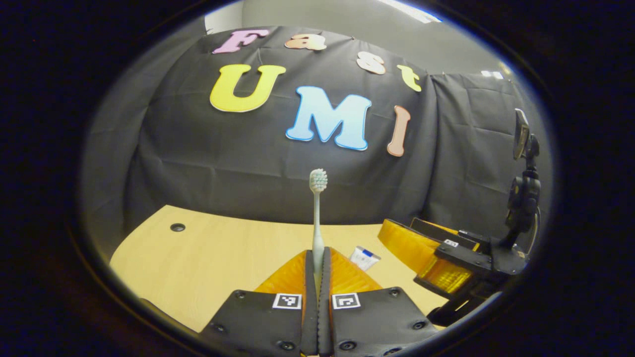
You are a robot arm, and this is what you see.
### At what distance from the camera does the point at [275, 177] appear? No need to be exact. Say it as you would aloud.
Seventy-two centimetres

### Please compare the wooden desktop seen at [208, 258] and the point at [294, 76] and say which is nearer to the camera.
The wooden desktop seen at [208, 258]

### How far is the point at [398, 149] from me, looking through this camera? No need to be exact. Say it as you would aloud.
Eighty-four centimetres

### How far is the wooden desktop seen at [208, 258] to the point at [298, 64]? No need to be exact. Say it as you would aloud.
One hundred nine centimetres

### How far does the point at [286, 95] lie from the point of view of this shot? No need to be exact. Say it as you would aloud.
Sixty-eight centimetres

### Compute the depth of the point at [246, 239] in camera coordinates. No need to be exact. Say it as you would aloud.
Forty-six centimetres

### Measure the point at [294, 76] to the point at [246, 239], straight line. No need to be exact. Say it as you would aloud.
Ninety-one centimetres

